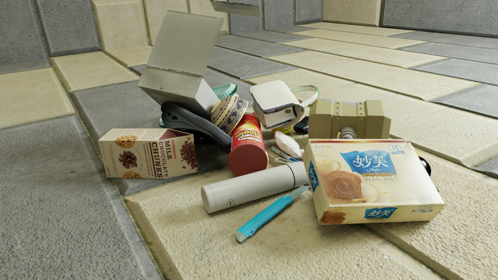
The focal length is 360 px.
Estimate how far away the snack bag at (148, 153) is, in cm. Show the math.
Edges: (100, 152), (195, 152)
True span parallel to the image plane ≈ 21.8 cm
Apparent span = 195 − 100 = 95 px
Distance from the camera = focal length × true span / apparent span = 360 × 21.8 / 95 = 82.6 cm
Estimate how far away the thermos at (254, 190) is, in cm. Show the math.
Edges: (202, 200), (305, 170)
True span parallel to the image plane ≈ 21.4 cm
Apparent span = √((305 − 202)² + (200 − 170)²) = 107 px
Distance from the camera = focal length × true span / apparent span = 360 × 21.4 / 107 = 72.0 cm
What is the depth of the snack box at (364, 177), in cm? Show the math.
Edges: (308, 183), (431, 178)
True span parallel to the image plane ≈ 22.0 cm
Apparent span = √((431 − 308)² + (183 − 178)²) = 123 px
Distance from the camera = focal length × true span / apparent span = 360 × 22.0 / 123 = 64.4 cm
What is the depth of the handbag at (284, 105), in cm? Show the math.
Edges: (249, 93), (318, 93)
True span parallel to the image plane ≈ 18.1 cm
Apparent span = 318 − 249 = 69 px
Distance from the camera = focal length × true span / apparent span = 360 × 18.1 / 69 = 94.4 cm
